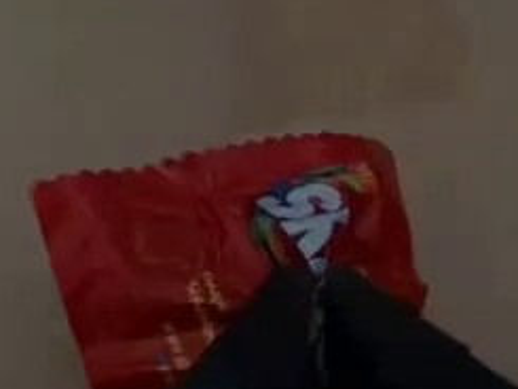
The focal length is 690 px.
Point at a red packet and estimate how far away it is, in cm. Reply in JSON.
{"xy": [172, 231], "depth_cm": 11.7}
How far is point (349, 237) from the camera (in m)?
0.116
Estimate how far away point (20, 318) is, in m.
0.135
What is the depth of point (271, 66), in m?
0.173
